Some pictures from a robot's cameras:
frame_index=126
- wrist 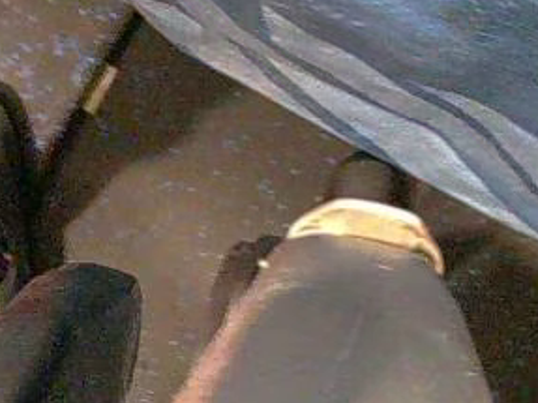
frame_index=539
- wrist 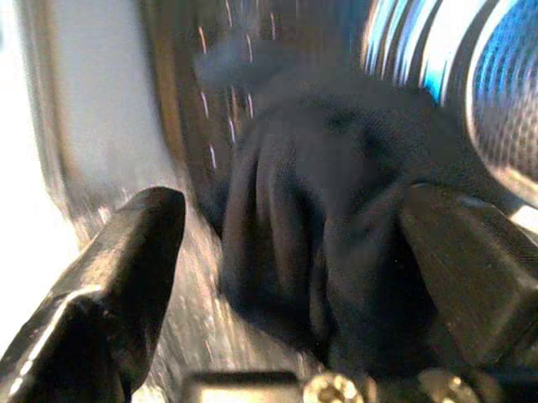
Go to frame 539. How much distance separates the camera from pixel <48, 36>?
20.9 cm.
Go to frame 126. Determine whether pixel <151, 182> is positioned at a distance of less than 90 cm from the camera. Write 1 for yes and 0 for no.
1
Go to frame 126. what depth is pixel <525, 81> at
15.8 cm.
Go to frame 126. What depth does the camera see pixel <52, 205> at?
61.8 cm.
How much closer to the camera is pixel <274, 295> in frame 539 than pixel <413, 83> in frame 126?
8.6 cm.
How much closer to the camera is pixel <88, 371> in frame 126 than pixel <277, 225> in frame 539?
3.3 cm.
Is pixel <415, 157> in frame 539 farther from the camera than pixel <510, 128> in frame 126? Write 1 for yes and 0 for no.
0
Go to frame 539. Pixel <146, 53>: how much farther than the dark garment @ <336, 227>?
15.7 cm.
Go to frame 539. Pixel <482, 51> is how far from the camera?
47.3 cm.
